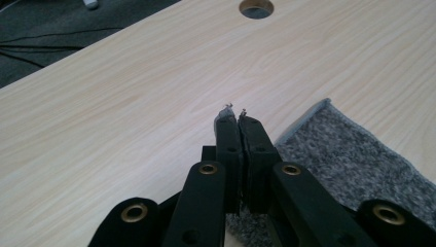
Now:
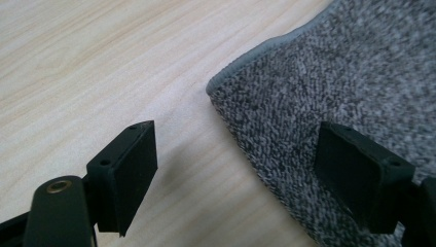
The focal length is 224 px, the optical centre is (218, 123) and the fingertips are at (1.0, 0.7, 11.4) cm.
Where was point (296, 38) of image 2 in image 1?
[282, 143]
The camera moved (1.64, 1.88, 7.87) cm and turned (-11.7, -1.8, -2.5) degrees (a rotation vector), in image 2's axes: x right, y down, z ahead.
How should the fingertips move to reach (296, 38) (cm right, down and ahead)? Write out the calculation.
Match in image 1: (282, 143)
Lens distortion: small
With the camera's turn undone = (282, 143) rotated by (11.7, 1.8, 2.5) degrees = (290, 100)
Disparity in y = 100 - 38 = 62 px
Pixels from centre = 100 - 123 = -23 px
Depth = (focal length × move down - pixels from centre × move ahead) / disparity = (224 × 1.88 - (-23) × 7.87) / 62 = (421.12 - (-181.01)) / 62 = 602.13 / 62 = 9.7 cm
Right of the camera = (x - centre x) × depth / focal length = (296 - 218) × 9.7 / 224 = 3.4 cm
Down from the camera = (y - centre y) × depth / focal length = (38 - 123) × 9.7 / 224 = -3.7 cm
Offset = (right, down, depth) - fingertips = (3.4, -3.7, 9.7) - (1.0, 0.7, 11.4) = (2.4, -4.4, -1.7) cm
Would closing now pinch that exact spot? no
